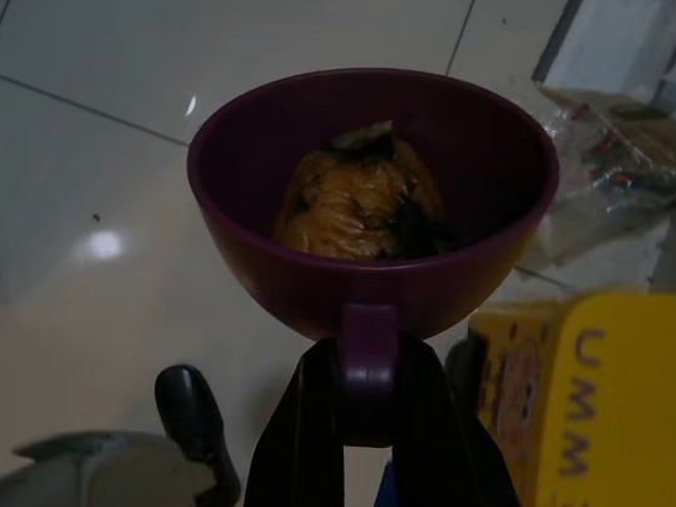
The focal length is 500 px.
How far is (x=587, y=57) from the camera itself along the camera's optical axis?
0.593 metres

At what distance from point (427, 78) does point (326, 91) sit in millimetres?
32

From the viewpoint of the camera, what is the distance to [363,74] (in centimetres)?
16.0

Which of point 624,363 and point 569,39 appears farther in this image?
point 569,39

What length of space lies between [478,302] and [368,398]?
4.5 cm

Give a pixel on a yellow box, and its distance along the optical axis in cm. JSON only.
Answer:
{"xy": [617, 428], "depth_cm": 33.1}

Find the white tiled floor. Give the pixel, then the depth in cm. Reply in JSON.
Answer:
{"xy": [173, 133], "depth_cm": 62.7}

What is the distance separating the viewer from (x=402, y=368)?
3.65 inches

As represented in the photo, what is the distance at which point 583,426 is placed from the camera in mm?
332

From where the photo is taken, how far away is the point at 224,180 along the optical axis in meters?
0.140

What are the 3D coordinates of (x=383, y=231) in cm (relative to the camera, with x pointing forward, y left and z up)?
(12.8, -1.1, 0.6)

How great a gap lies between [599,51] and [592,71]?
27mm

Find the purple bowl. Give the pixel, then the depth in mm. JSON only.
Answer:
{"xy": [296, 282], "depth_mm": 102}

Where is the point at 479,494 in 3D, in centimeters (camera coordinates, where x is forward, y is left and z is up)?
(6.7, -1.9, -3.3)

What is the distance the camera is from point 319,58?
24.99 inches

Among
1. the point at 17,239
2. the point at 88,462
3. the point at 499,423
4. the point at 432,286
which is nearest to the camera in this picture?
the point at 432,286

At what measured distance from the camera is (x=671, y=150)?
0.552 metres

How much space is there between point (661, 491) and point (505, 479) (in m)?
0.344

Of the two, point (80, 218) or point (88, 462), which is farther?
point (80, 218)

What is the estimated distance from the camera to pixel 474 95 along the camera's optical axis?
148mm
